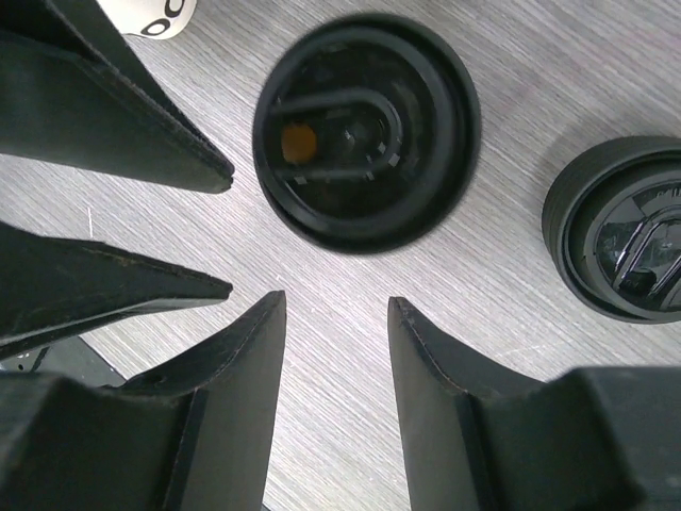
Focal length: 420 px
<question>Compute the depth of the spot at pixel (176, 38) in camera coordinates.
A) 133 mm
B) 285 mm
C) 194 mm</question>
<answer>B) 285 mm</answer>
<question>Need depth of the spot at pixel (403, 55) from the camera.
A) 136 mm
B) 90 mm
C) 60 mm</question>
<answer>A) 136 mm</answer>
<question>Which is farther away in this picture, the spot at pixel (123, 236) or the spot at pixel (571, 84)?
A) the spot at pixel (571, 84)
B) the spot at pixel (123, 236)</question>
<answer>B) the spot at pixel (123, 236)</answer>
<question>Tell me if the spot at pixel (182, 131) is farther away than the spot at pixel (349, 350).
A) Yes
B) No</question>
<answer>B) No</answer>
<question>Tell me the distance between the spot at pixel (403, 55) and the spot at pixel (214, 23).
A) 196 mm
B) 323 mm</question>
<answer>A) 196 mm</answer>
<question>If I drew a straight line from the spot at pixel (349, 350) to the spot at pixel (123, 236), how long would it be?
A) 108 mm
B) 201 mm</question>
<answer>B) 201 mm</answer>
